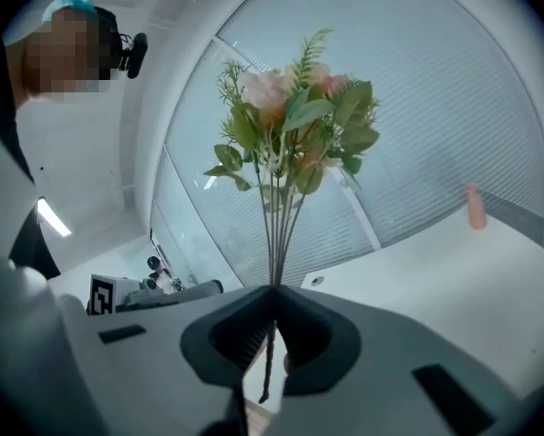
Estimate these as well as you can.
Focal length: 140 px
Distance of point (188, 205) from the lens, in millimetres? 1240 mm.
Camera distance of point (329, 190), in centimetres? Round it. 60 cm.
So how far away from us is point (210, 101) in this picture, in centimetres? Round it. 75 cm.
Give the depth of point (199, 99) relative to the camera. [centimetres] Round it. 79 cm.
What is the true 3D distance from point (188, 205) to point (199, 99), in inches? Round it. 36 in.
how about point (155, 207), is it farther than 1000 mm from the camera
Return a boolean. True
